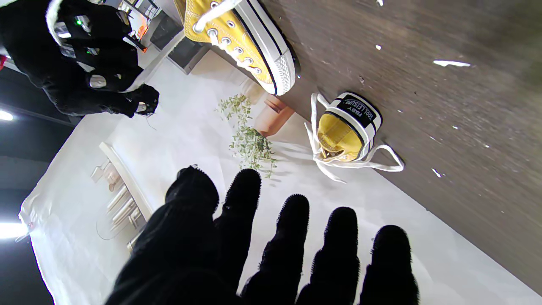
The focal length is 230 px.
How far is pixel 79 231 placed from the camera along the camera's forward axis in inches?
31.94

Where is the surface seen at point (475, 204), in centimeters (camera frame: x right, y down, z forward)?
(25.9, 4.8, 27.7)

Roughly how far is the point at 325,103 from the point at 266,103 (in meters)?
0.336

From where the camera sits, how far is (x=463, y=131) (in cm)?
18.3

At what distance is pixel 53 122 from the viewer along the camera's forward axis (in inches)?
116.49

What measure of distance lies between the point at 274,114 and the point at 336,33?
437 mm

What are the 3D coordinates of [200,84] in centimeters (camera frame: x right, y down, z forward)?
(-20.3, -26.2, 75.2)

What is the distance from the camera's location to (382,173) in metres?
0.480

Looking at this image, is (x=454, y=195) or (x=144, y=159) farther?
(x=144, y=159)

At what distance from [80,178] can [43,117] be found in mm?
3019

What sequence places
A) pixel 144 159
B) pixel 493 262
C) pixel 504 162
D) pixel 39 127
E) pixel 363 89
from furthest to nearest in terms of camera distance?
1. pixel 39 127
2. pixel 144 159
3. pixel 493 262
4. pixel 363 89
5. pixel 504 162

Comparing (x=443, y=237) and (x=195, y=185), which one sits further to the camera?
(x=443, y=237)

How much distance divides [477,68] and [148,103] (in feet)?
0.923

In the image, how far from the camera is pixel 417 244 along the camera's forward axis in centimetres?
46.3

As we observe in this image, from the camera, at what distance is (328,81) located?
299 millimetres

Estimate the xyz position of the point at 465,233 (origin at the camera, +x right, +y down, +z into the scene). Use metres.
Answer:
(0.360, 0.122, 0.405)

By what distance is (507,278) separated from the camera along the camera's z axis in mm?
407

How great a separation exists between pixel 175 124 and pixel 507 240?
79.1 cm

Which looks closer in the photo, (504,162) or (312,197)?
(504,162)

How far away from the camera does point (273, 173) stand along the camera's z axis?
1.993 feet

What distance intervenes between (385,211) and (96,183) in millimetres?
920

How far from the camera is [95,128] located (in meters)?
0.870

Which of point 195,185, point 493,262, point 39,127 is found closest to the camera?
point 195,185
